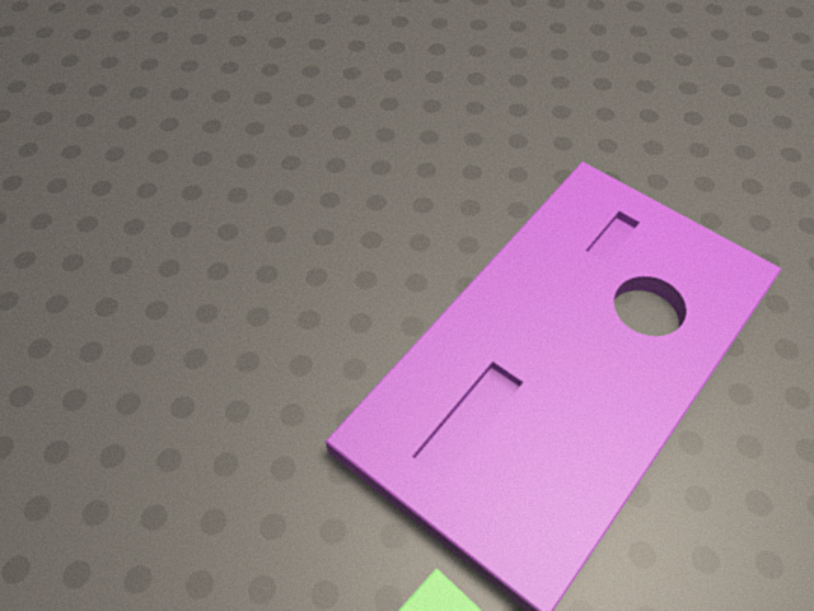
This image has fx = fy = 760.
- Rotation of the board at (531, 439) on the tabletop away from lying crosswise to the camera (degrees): 51
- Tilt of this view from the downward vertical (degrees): 33
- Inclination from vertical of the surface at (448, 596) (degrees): 90
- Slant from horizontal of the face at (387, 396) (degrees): 0
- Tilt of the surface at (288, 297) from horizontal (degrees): 0
